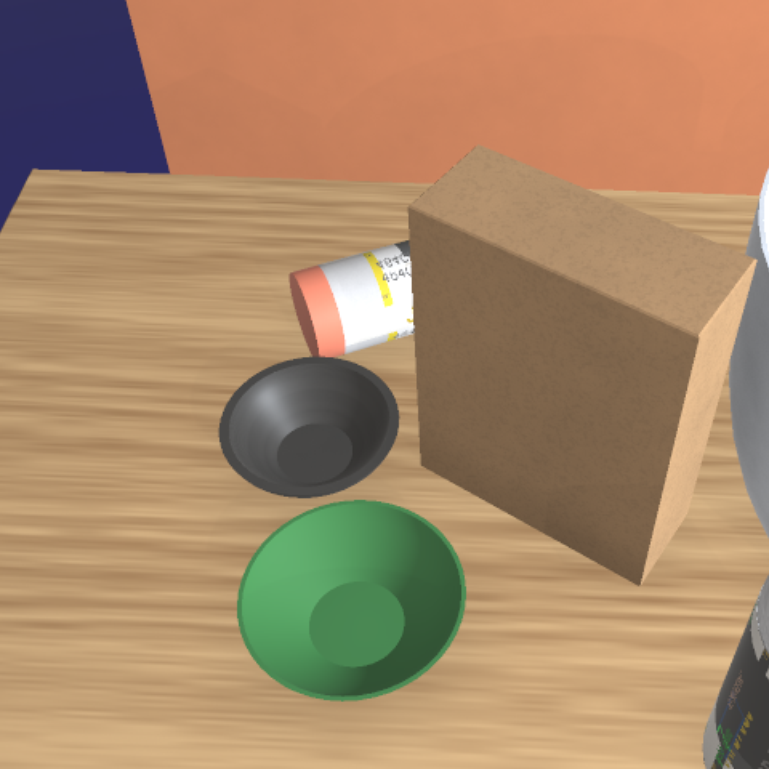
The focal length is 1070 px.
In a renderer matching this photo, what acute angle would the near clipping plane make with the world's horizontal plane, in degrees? 41°
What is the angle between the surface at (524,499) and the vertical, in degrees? 0°
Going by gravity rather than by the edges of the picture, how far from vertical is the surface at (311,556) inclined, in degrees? 48°
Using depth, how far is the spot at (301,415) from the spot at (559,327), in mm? 195 millimetres
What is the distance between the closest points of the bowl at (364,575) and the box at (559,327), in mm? 41 millimetres
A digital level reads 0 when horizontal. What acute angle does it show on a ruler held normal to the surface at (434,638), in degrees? 43°
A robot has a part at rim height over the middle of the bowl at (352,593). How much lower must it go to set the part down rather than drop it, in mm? 26 millimetres
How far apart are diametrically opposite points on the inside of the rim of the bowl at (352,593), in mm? 97 millimetres
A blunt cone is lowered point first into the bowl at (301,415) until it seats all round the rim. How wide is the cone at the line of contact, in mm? 80 millimetres
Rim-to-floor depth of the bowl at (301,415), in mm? 25 millimetres
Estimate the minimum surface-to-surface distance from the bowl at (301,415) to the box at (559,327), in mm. 10 millimetres
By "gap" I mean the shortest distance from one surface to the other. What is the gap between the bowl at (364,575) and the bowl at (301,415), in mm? 6 millimetres
